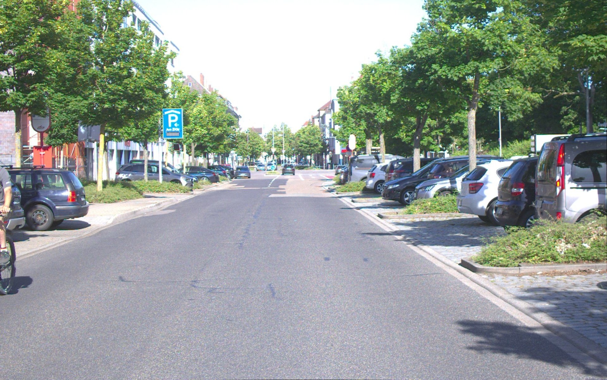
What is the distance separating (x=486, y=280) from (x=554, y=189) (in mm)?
4308

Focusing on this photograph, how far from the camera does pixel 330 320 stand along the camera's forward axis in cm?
1014

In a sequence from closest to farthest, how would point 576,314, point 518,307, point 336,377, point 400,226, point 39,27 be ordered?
point 336,377, point 576,314, point 518,307, point 400,226, point 39,27

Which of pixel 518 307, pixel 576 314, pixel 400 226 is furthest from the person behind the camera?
pixel 400 226

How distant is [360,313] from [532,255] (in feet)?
15.3

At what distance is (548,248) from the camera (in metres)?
14.4

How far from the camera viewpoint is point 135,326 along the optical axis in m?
9.98

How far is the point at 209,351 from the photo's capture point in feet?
28.2

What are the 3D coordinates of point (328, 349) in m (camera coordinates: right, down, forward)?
(0.21, 1.28, 8.56)

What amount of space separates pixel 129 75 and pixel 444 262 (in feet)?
84.1

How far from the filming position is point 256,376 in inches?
298

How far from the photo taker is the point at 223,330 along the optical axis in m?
9.59

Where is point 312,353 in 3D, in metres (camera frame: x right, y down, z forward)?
(0.08, 1.29, 8.44)

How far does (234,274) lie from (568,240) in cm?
454

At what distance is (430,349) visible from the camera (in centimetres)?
858

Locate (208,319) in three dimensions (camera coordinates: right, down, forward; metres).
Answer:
(-0.89, 1.26, 10.30)

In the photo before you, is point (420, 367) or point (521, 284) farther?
point (521, 284)

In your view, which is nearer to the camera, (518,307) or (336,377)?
(336,377)

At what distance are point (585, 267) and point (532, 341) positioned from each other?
515 centimetres

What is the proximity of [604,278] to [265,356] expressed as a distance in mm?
6150

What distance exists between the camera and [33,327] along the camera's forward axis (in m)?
10.1

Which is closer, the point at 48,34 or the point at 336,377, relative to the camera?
the point at 336,377

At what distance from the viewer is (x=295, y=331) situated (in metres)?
9.51
